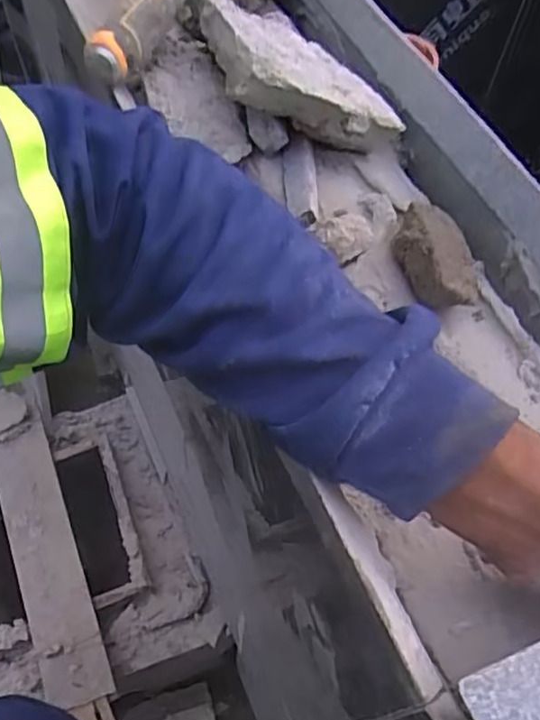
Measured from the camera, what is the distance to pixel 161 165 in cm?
28.2

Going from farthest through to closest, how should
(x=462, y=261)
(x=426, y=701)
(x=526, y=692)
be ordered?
1. (x=462, y=261)
2. (x=426, y=701)
3. (x=526, y=692)

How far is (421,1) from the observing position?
1122mm

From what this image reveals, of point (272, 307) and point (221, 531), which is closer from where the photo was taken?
point (272, 307)

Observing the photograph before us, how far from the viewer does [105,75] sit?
1.338ft

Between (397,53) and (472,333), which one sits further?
(397,53)

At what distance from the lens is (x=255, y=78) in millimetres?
395

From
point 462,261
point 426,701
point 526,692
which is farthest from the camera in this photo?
point 462,261

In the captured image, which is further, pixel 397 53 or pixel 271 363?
pixel 397 53

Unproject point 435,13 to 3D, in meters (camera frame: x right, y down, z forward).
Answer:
(0.275, -0.575, 1.157)

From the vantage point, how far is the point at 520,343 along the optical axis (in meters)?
0.387

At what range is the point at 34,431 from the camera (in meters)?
1.091

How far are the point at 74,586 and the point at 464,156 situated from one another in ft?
2.790

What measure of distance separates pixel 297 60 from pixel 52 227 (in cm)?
25.3

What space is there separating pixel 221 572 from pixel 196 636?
4.36 inches

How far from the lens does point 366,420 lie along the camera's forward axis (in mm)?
255

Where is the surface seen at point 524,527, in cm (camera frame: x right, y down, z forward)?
(9.7, 6.5, 24.7)

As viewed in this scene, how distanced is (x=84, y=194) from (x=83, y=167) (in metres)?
0.010

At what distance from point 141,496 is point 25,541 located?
21.2 centimetres

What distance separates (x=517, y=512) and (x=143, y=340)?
17.7cm

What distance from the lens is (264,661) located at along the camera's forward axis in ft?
3.323

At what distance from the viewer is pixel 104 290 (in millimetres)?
290

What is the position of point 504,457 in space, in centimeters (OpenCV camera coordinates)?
(8.8, 3.8, 24.5)
